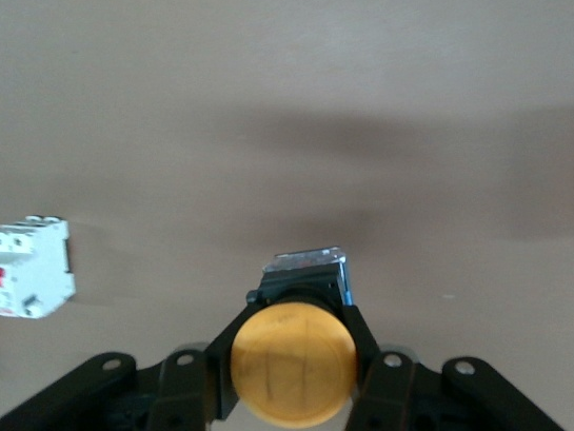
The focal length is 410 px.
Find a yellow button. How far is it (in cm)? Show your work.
Location: (294, 352)
Edges: (231, 365), (356, 365)
Apparent span = 356 - 231 = 125 px
Real span ≈ 3.8 cm
Depth = focal length · real span / apparent span = 410 · 3.8 / 125 = 12.5 cm
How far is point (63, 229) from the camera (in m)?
0.365
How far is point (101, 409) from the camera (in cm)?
9.7
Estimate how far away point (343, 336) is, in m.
0.124
